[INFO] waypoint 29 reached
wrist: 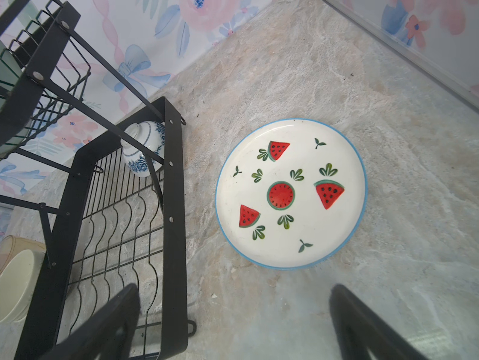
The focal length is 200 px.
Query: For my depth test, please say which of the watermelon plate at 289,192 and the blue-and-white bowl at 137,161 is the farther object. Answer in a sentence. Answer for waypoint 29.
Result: The blue-and-white bowl is the farther one.
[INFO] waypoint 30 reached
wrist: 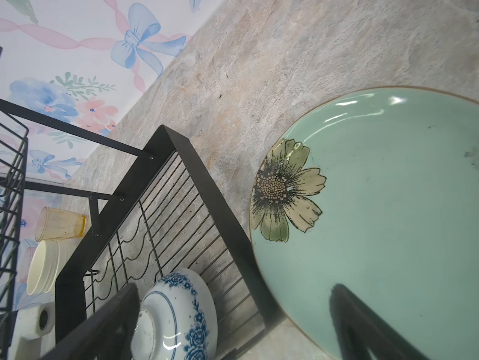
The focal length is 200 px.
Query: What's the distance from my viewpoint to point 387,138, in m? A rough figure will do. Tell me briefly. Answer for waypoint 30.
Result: 0.17 m, roughly.
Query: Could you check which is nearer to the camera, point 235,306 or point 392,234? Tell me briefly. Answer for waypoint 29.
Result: Point 392,234.
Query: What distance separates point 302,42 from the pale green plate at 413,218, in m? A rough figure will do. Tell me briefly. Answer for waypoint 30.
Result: 0.23 m
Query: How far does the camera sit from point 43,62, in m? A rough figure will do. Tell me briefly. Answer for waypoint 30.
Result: Somewhere near 0.44 m.
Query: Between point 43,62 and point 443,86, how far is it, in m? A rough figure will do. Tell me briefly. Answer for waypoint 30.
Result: approx 0.68 m
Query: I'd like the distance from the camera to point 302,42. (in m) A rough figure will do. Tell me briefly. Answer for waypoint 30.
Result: Somewhere near 0.27 m.
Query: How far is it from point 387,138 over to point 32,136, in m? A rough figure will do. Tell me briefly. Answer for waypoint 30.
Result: Roughly 0.86 m in a straight line.
